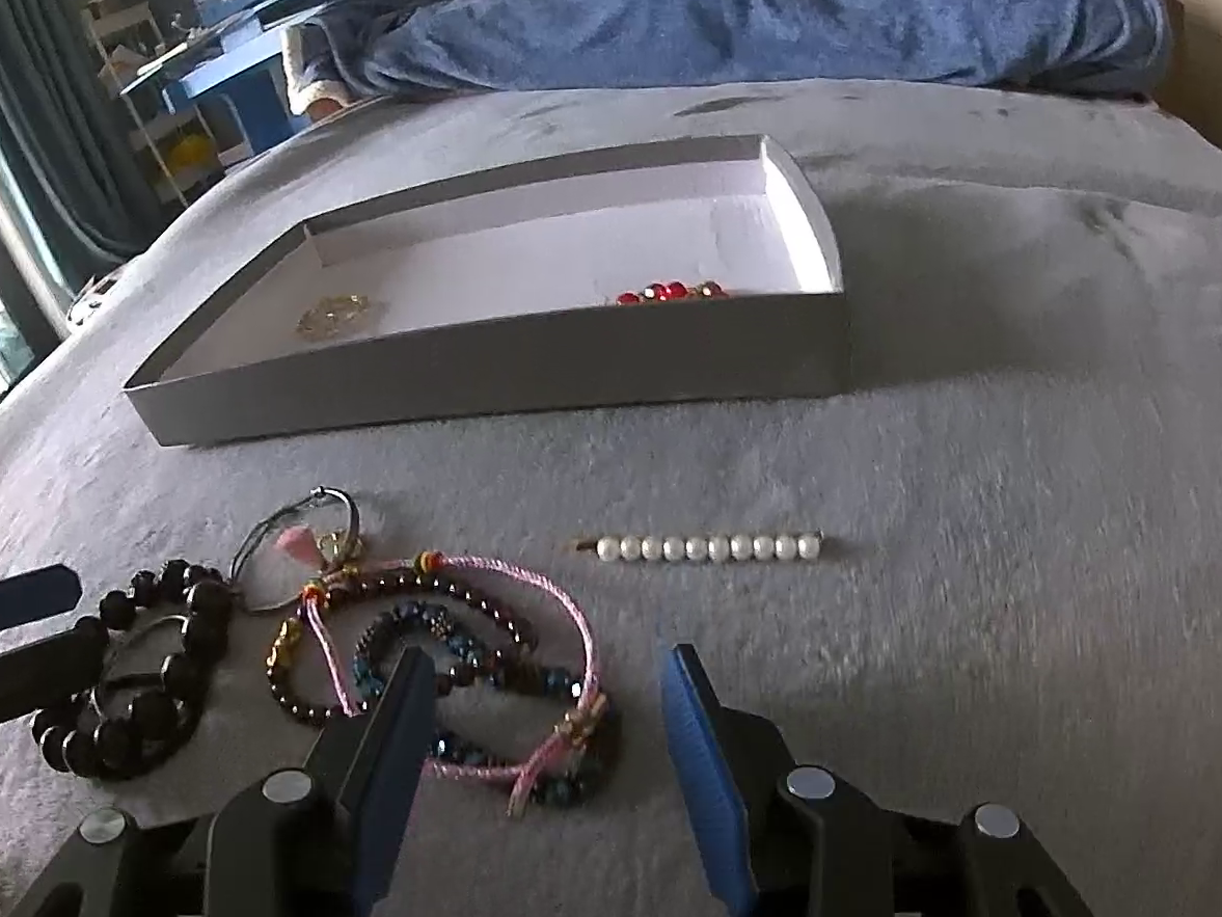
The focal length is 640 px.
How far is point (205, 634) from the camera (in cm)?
16.6
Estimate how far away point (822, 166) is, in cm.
33.8
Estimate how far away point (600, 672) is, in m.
0.140
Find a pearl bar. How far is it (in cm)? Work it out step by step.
Pixel: (706, 546)
Edge pixels: (578, 552), (823, 547)
Apparent span = √((823 − 578)² + (552 − 547)²) = 245 px
True span ≈ 6.2 cm
Depth = focal length × true span ÷ apparent span = 640 × 6.2 ÷ 245 = 16.2 cm
